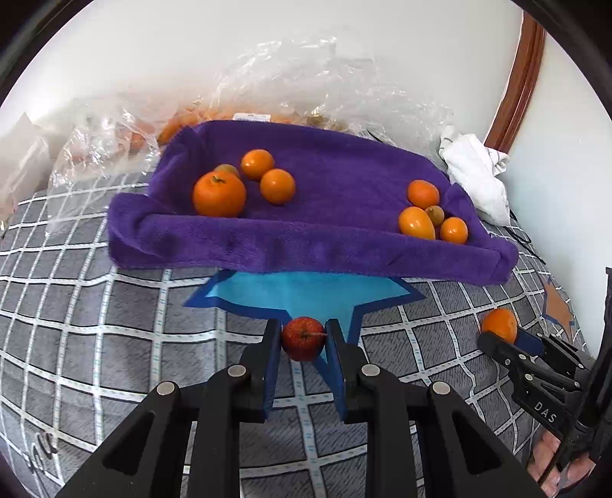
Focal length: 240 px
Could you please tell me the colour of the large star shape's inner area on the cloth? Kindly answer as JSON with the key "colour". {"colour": "light blue"}
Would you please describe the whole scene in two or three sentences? A black gripper reaches over a surface covered with a grey and white checked cloth that has star shapes on it. Behind it is a container lined or covered with purple fabric, with several orange and brownish fruits in two groups. Clear plastic bags lie at the back, and a second black gripper on the right is near another orange fruit, with part of a hand visible below it.
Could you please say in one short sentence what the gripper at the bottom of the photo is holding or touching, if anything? The gripper is holding a small, round, reddish-orange fruit between its jaws.
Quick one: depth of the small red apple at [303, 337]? 0.110 meters.
